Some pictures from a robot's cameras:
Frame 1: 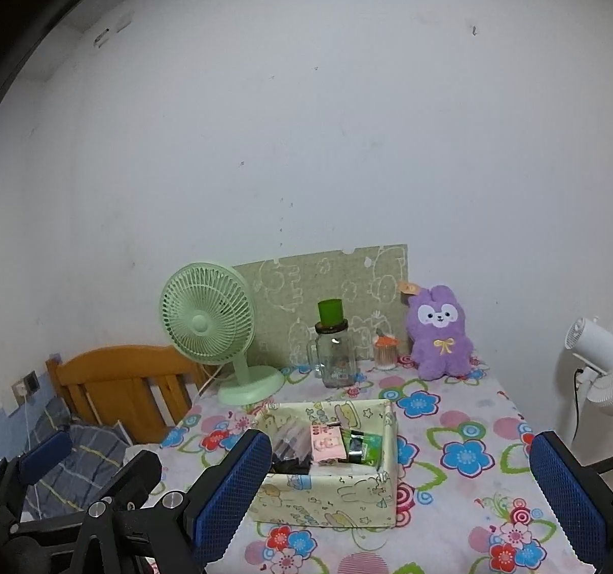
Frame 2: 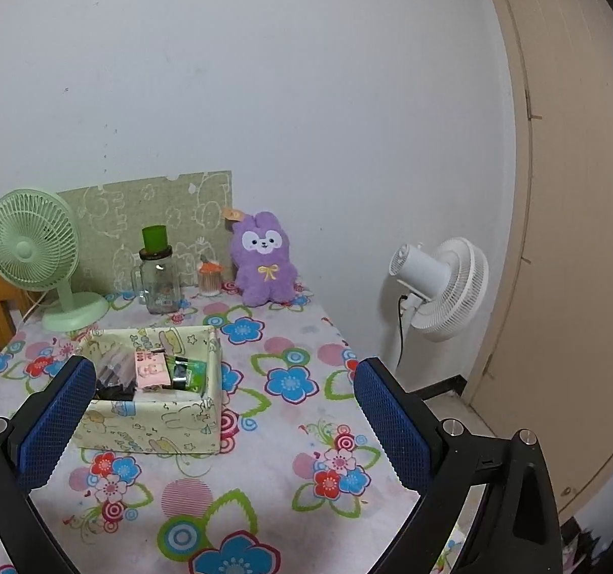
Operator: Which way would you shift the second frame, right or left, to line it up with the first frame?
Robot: right
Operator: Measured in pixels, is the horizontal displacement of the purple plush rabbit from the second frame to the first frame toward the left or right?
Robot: right
